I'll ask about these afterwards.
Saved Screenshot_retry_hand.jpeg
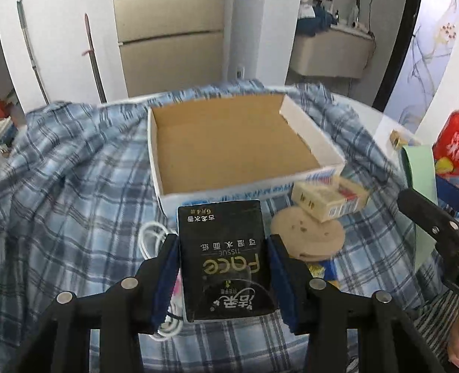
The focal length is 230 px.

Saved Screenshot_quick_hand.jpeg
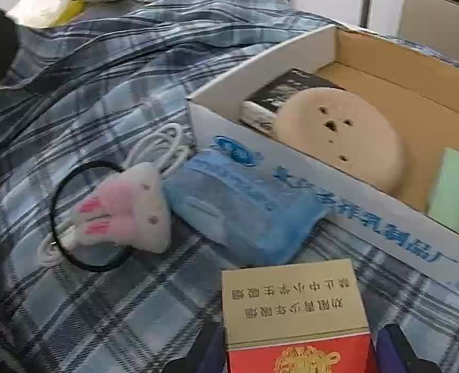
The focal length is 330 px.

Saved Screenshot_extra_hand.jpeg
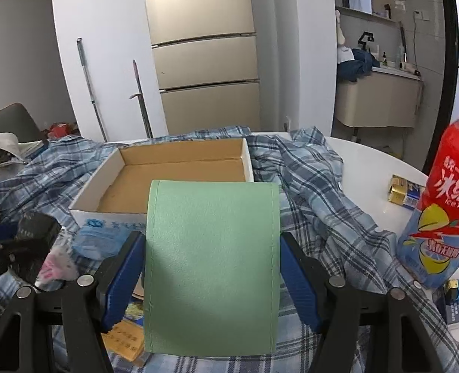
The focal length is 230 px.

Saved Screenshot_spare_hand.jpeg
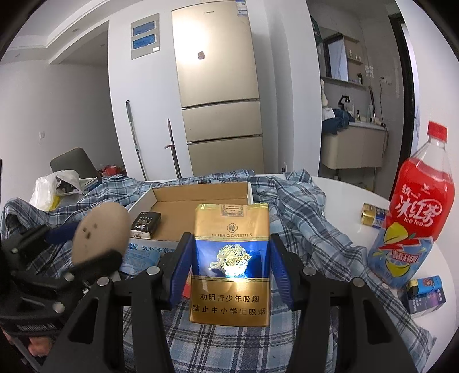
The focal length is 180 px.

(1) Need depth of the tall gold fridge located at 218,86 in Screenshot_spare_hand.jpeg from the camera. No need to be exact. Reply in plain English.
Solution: The depth is 990 millimeters.
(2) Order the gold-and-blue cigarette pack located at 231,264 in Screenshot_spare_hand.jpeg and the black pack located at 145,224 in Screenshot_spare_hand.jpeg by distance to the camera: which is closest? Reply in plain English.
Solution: The gold-and-blue cigarette pack is in front.
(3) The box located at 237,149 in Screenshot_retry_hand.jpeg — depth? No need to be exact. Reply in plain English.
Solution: Maybe 334 millimeters.
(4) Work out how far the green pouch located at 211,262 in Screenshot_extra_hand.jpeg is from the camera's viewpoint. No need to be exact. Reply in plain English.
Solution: It's 108 millimeters away.
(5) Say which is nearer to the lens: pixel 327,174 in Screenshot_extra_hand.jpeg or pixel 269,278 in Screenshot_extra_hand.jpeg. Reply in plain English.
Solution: It looks like pixel 269,278 in Screenshot_extra_hand.jpeg is nearer.
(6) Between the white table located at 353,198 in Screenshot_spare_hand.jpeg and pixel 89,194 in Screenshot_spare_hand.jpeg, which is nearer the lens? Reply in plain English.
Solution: The white table located at 353,198 in Screenshot_spare_hand.jpeg is nearer.
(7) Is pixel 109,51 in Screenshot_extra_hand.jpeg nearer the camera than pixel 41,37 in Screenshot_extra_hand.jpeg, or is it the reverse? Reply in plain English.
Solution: It looks like pixel 109,51 in Screenshot_extra_hand.jpeg is nearer.
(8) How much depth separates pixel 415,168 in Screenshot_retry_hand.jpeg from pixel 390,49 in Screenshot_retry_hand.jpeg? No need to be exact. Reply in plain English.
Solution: Pixel 390,49 in Screenshot_retry_hand.jpeg is 1171 millimeters farther back.
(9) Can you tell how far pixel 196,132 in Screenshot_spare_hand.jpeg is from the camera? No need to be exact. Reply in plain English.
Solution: Somewhere near 1139 millimeters.
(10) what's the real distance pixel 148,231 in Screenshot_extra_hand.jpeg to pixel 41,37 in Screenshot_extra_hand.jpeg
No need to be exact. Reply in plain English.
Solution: Around 3689 millimeters, point to point.
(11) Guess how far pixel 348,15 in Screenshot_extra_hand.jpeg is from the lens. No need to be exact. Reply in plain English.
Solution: Looks like 1221 millimeters.
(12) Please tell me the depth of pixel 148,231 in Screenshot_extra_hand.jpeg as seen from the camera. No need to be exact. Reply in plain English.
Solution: Estimated at 113 millimeters.
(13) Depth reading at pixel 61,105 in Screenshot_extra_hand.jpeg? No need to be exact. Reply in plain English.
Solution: 2564 millimeters or so.
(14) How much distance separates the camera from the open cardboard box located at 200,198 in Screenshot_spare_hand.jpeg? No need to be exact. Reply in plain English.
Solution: Its depth is about 405 millimeters.
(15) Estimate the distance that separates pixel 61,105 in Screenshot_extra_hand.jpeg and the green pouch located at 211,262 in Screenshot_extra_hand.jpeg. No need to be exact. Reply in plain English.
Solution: Approximately 3670 millimeters.
